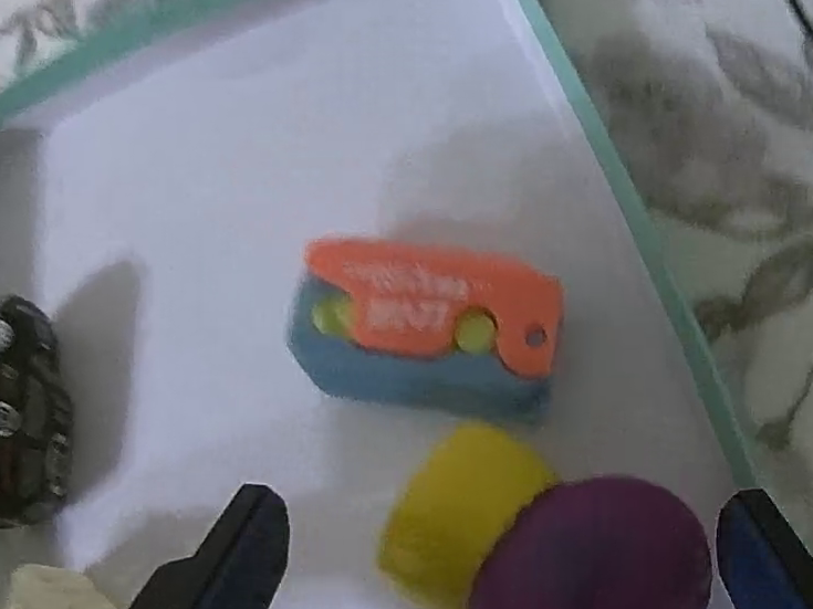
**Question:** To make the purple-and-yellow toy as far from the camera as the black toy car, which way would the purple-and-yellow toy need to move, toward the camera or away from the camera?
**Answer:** Away from the camera.

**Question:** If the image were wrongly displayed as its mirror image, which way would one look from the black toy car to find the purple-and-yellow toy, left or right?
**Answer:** Left.

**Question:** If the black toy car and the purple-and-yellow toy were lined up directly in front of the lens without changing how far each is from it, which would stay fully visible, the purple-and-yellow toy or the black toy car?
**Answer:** The purple-and-yellow toy.

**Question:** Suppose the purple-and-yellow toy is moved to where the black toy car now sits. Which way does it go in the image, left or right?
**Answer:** Left.

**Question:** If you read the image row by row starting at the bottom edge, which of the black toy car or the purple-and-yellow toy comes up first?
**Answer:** The purple-and-yellow toy.

